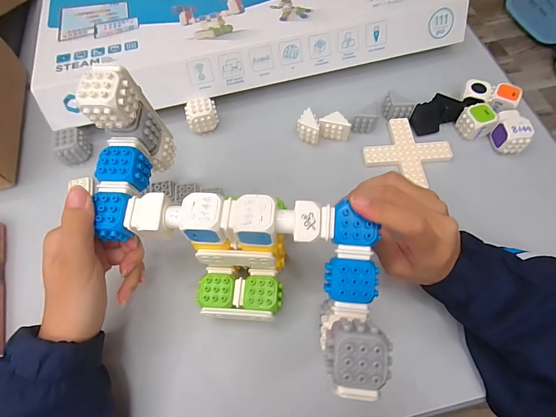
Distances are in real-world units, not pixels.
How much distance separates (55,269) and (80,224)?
0.124ft

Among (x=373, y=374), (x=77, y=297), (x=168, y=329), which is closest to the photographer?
(x=373, y=374)

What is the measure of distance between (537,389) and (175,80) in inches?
18.37

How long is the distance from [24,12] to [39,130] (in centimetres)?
25.3

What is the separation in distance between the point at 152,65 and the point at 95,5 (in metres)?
0.156

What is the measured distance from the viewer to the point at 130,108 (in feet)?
0.823

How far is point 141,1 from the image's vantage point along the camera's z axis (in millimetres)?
457

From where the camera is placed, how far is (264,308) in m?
0.289

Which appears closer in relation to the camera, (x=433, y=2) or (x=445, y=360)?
(x=445, y=360)

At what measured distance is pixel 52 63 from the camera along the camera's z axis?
39.4 cm

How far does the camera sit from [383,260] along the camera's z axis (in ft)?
0.911

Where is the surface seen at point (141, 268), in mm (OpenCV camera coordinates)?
(-123, 54, 299)

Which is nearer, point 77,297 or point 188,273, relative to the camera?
point 77,297

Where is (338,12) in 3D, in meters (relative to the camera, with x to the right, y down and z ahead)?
(0.078, -0.252, 0.424)

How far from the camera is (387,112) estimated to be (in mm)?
420

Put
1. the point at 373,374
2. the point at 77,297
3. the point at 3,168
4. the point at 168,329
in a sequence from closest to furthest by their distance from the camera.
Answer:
1. the point at 373,374
2. the point at 77,297
3. the point at 168,329
4. the point at 3,168

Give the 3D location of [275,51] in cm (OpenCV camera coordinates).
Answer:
(-0.4, -19.6, 41.2)

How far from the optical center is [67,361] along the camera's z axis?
239mm

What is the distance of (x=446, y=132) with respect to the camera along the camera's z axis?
41.7 cm

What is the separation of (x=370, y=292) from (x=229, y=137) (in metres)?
0.279

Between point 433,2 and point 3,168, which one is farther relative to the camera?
point 433,2

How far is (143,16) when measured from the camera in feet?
1.446

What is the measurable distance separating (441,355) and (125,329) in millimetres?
302
